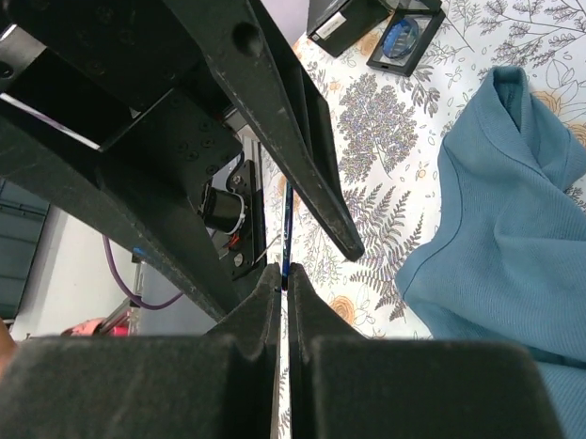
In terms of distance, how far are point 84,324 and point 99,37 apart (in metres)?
1.14

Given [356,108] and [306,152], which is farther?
[356,108]

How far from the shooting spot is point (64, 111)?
13.8 cm

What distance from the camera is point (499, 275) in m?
0.23

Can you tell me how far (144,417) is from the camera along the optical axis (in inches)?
1.16

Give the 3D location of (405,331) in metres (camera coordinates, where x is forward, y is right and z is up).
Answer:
(0.308, 0.094, -0.094)

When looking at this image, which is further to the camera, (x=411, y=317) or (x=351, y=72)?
(x=351, y=72)

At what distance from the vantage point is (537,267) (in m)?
0.21

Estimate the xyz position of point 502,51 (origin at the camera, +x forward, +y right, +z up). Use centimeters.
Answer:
(31.1, 17.7, 14.2)

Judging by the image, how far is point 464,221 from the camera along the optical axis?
290mm

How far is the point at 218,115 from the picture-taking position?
159 millimetres

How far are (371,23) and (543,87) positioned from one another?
244 millimetres

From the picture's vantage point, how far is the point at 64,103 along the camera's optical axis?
136 millimetres

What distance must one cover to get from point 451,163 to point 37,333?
2.36 m

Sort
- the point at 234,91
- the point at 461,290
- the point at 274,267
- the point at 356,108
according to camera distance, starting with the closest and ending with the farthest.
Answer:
the point at 234,91
the point at 274,267
the point at 461,290
the point at 356,108

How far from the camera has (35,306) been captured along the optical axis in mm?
2014

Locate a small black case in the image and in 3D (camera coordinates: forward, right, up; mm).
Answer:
(403, 31), at (393, 117, 200)

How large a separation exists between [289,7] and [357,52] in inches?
8.56
